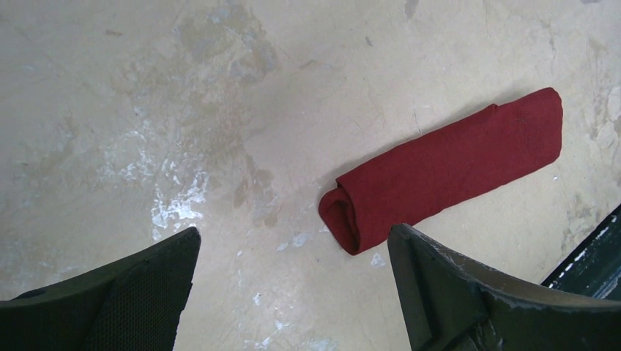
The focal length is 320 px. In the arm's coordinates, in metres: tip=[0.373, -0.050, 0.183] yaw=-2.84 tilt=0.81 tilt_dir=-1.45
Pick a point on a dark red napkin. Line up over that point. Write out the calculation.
Dark red napkin: at (494, 146)
Spot straight below the gripper: (274, 197)
Error right in the image ≈ 0.233 m
Error up in the image ≈ 0.053 m
Image right, in the arm's axes = (cos(yaw), sin(yaw)) = (cos(-2.84), sin(-2.84)) = (-0.955, -0.297)
Image up, in the arm's axes = (-sin(yaw), cos(yaw)) = (0.297, -0.955)
Move = error right · image right + error up · image up = 0.233 · (-0.955, -0.297) + 0.053 · (0.297, -0.955) = (-0.207, -0.120) m
Goal = tip + move = (0.373, -0.050) + (-0.207, -0.120) = (0.166, -0.170) m
Distance to move = √((-0.207)² + (-0.120)²) = 0.239 m
Lined up before the move (within 0.02 m)? 0.239 ≥ 0.02, so no
